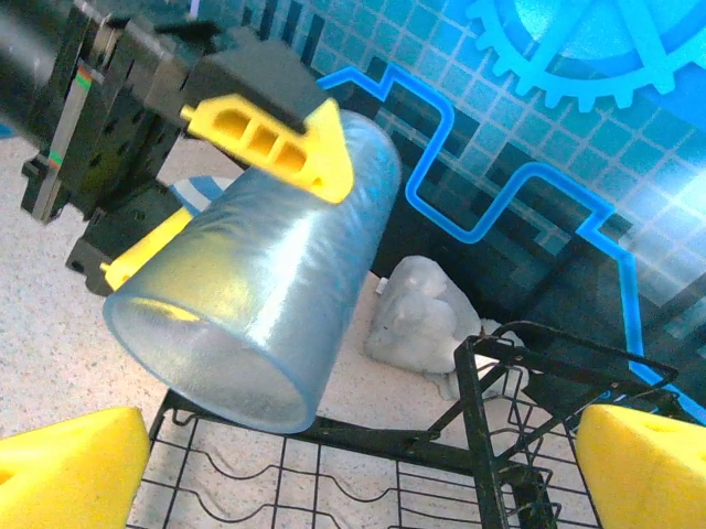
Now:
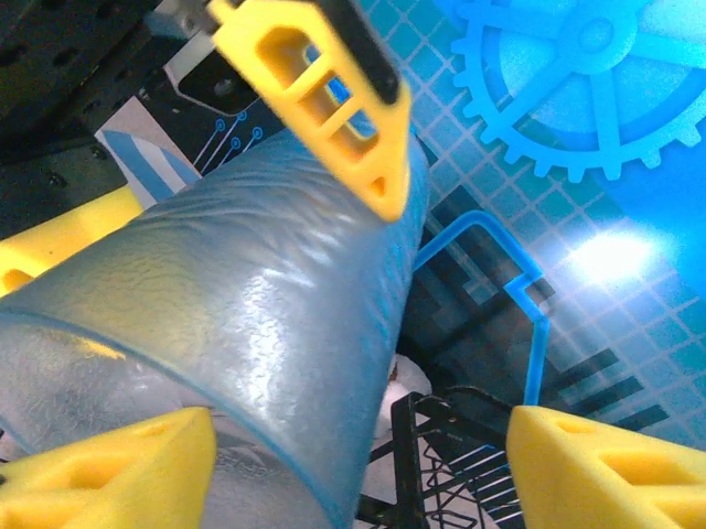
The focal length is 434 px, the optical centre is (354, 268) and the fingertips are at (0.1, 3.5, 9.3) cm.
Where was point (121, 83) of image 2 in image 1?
[161, 143]
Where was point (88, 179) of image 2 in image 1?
[156, 210]
